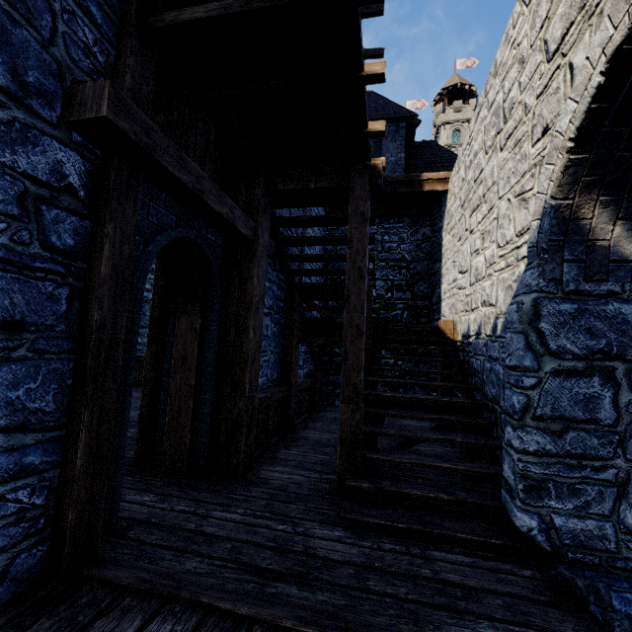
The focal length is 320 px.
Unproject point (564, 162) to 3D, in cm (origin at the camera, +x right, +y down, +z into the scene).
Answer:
(196, -121, 249)

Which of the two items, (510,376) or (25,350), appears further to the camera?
(510,376)

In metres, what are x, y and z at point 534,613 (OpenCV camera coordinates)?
(1.43, 1.94, 2.06)

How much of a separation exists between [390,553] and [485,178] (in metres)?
5.03

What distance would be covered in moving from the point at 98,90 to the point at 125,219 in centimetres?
79

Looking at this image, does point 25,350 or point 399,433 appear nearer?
point 25,350

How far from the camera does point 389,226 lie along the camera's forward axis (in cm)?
974

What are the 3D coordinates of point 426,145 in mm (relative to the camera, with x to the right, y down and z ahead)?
(5330, -8246, 15297)

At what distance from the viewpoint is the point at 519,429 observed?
9.03 ft

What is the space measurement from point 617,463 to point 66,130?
468 cm

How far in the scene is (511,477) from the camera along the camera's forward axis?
286 cm

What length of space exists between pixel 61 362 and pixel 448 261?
24.4ft

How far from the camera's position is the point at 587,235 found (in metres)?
2.67

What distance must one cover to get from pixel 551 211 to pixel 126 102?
334 cm

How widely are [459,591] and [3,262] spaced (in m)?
3.56

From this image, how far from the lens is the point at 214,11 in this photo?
7.54 feet

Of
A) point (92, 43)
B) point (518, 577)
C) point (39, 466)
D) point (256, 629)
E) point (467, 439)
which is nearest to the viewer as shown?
point (256, 629)

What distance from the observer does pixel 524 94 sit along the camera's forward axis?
11.4 feet

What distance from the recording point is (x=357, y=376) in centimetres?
373

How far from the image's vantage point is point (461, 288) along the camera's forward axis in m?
6.12

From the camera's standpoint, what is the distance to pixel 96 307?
7.07ft

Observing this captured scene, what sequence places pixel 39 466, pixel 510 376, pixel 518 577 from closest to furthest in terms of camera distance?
1. pixel 39 466
2. pixel 518 577
3. pixel 510 376

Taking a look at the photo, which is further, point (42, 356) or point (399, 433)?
point (399, 433)
